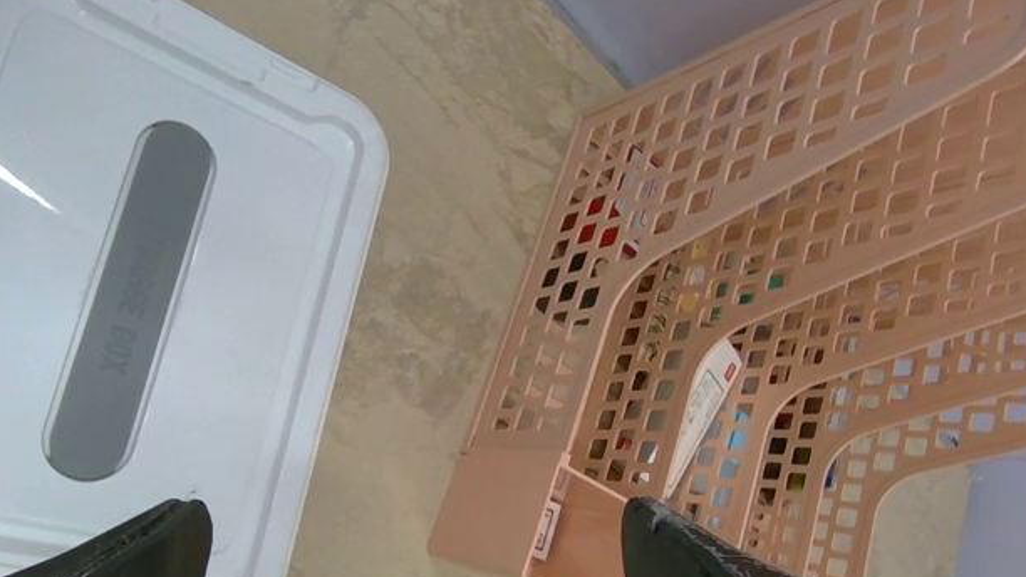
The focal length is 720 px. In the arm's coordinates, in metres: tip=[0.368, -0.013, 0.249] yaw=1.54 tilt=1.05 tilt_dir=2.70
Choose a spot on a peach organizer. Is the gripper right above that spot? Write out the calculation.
Peach organizer: at (984, 66)
Going straight down, the gripper lands at: (156, 480)
Gap right in the picture ≈ 0.238 m
Gap up in the picture ≈ 0.162 m
Picture right, in the arm's axes = (cos(yaw), sin(yaw)) = (cos(1.54), sin(1.54)) = (0.031, 1.000)
Picture up, in the arm's axes = (-sin(yaw), cos(yaw)) = (-1.000, 0.031)
Move = gap right × picture right + gap up × picture up = 0.238 × (0.031, 1.000) + 0.162 × (-1.000, 0.031) = (-0.155, 0.243) m
Goal = tip + move = (0.368, -0.013) + (-0.155, 0.243) = (0.213, 0.230) m
Length of the move = √((-0.155)² + 0.243²) = 0.288 m
Lined up (within 0.02 m)? 0.288 ≥ 0.02, so no
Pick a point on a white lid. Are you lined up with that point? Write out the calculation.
White lid: at (22, 389)
Going straight down, the gripper lands at: (156, 480)
Gap right in the picture ≈ -0.055 m
Gap up in the picture ≈ 0.038 m
Picture right, in the arm's axes = (cos(yaw), sin(yaw)) = (cos(1.54), sin(1.54)) = (0.031, 1.000)
Picture up, in the arm's axes = (-sin(yaw), cos(yaw)) = (-1.000, 0.031)
Move = gap right × picture right + gap up × picture up = -0.055 × (0.031, 1.000) + 0.038 × (-1.000, 0.031) = (-0.040, -0.054) m
Goal = tip + move = (0.368, -0.013) + (-0.040, -0.054) = (0.328, -0.067) m
Length of the move = √((-0.040)² + (-0.054)²) = 0.067 m
Lined up (within 0.02 m)? 0.067 ≥ 0.02, so no
